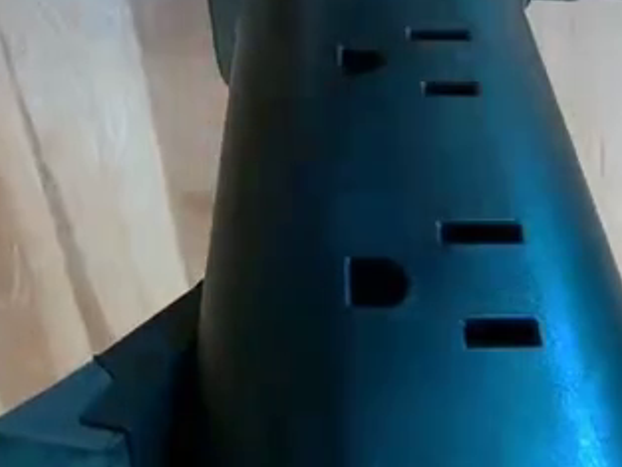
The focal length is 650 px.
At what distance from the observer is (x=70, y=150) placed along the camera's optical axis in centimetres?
22.3

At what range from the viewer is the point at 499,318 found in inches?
2.65

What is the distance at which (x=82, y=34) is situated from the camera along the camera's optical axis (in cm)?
20.5

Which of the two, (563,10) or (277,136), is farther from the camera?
(563,10)

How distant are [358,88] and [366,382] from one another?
0.136 feet

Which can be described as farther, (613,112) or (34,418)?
(613,112)

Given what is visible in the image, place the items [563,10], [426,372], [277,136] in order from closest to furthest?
[426,372] < [277,136] < [563,10]

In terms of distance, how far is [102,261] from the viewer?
9.52 inches

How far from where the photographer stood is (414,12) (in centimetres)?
9.6

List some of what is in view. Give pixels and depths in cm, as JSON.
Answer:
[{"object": "dark power strip", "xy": [404, 241], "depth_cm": 7.3}]

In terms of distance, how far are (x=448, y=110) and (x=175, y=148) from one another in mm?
153

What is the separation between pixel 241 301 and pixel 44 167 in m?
0.17

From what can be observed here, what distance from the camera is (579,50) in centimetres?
20.4

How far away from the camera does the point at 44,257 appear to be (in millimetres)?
241

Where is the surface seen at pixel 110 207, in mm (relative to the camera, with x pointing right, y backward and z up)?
(-70, -232, 9)

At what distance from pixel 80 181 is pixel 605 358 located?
198 mm

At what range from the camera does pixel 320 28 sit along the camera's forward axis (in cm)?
9.5

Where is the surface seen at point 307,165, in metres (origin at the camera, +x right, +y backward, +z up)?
(0.000, -0.081, 0.009)
